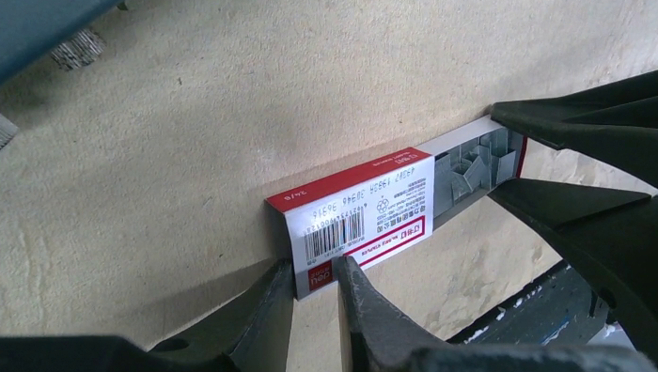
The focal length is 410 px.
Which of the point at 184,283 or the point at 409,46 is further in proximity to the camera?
the point at 409,46

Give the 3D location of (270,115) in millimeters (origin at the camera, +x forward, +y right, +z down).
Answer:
(131, -19, -23)

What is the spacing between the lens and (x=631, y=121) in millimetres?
150

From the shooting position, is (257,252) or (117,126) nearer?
(117,126)

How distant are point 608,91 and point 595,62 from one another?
91 millimetres

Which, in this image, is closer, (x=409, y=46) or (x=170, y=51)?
(x=170, y=51)

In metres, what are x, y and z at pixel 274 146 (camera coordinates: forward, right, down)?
(0.135, -0.018, -0.013)

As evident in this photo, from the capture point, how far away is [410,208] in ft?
0.53

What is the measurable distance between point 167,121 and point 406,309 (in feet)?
0.50

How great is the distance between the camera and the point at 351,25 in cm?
13.7

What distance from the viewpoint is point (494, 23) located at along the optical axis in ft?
0.58

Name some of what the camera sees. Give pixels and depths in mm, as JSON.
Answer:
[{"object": "staples", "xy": [473, 168], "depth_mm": 182}, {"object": "box sleeve", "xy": [360, 215], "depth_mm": 148}]

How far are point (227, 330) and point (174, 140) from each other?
0.199ft

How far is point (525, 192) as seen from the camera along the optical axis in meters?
0.19

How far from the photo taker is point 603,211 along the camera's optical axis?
0.17 metres

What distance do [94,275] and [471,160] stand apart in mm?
151

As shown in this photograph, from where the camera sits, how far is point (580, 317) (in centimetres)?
35.7

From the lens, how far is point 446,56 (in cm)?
16.7
